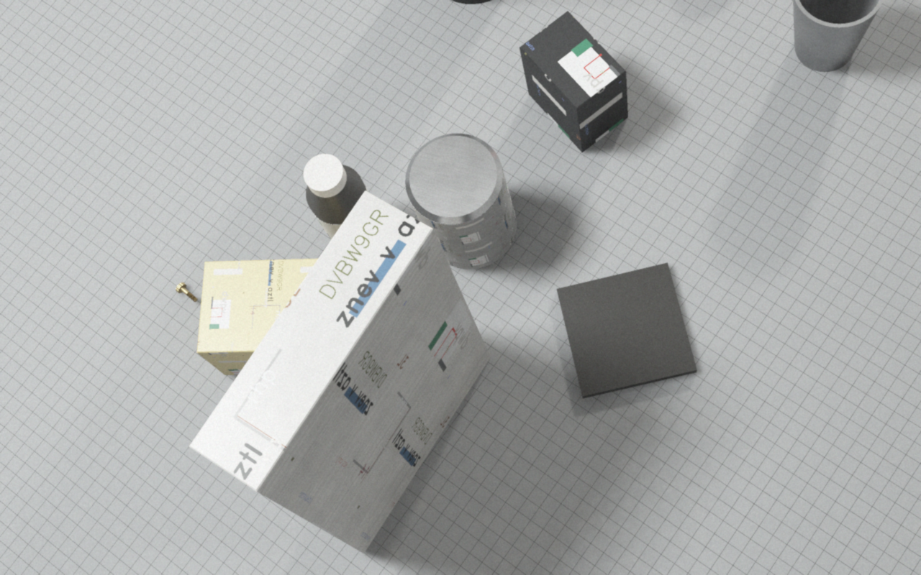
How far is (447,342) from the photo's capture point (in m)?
0.91

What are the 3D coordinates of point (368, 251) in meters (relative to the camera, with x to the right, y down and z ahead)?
(-0.054, -0.021, 0.765)

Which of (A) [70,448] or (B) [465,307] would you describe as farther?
(A) [70,448]

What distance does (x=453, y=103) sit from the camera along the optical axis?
1109 mm

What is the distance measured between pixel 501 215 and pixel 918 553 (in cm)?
39.3

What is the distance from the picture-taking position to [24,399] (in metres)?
1.08

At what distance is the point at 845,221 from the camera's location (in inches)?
40.44

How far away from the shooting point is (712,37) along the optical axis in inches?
43.07

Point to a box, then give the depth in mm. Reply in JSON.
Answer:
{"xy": [575, 81], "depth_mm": 1007}

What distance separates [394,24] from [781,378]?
45.2 cm

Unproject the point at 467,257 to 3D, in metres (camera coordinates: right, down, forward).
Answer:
(0.005, -0.024, 1.027)

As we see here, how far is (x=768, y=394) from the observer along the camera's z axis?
992mm

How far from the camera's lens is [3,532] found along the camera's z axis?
1044 millimetres

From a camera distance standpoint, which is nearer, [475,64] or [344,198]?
[344,198]

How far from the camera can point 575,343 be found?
40.10 inches

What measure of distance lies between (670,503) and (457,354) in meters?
0.20

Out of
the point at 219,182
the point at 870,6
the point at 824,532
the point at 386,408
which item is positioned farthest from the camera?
the point at 219,182

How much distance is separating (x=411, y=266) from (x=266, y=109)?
1.377 feet
